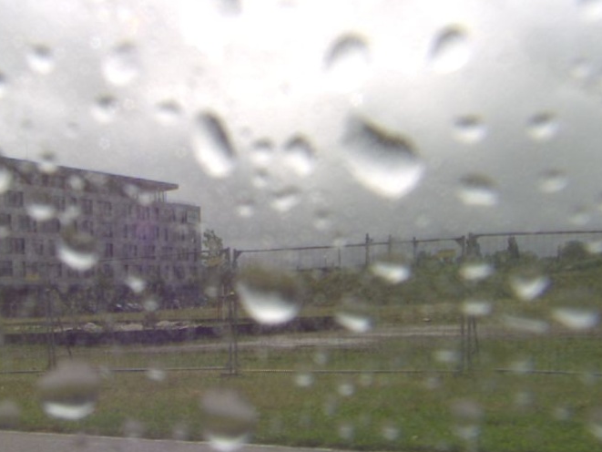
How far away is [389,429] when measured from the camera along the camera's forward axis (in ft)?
27.2

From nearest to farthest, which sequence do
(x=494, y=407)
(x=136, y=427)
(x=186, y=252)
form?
1. (x=136, y=427)
2. (x=494, y=407)
3. (x=186, y=252)

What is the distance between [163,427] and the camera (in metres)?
8.61

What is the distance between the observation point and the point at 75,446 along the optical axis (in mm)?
7770

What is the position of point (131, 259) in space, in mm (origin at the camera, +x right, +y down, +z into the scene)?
(-2782, 498, 14605)

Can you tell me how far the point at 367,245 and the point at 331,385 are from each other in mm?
2635

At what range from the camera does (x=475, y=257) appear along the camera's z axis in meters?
13.3

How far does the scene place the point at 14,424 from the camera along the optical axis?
8.92 metres

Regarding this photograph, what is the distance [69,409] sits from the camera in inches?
371

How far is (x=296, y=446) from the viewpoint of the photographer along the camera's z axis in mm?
7783

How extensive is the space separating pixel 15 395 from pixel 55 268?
14.8 ft

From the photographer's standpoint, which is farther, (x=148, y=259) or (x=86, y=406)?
(x=148, y=259)

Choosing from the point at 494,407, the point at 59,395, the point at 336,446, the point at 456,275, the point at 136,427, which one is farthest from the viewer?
the point at 456,275

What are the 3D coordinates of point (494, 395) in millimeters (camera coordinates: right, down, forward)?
(2177, 1875, 10650)

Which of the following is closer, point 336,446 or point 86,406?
point 336,446

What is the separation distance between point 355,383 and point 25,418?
4601 mm

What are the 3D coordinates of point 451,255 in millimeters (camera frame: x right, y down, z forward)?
(2064, 428, 13301)

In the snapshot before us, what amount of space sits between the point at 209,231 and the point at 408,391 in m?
40.1

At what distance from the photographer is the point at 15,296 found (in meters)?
15.2

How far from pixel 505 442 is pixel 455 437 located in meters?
0.39

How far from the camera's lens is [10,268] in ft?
50.6

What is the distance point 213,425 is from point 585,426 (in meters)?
3.37

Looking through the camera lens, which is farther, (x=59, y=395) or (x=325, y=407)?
(x=59, y=395)
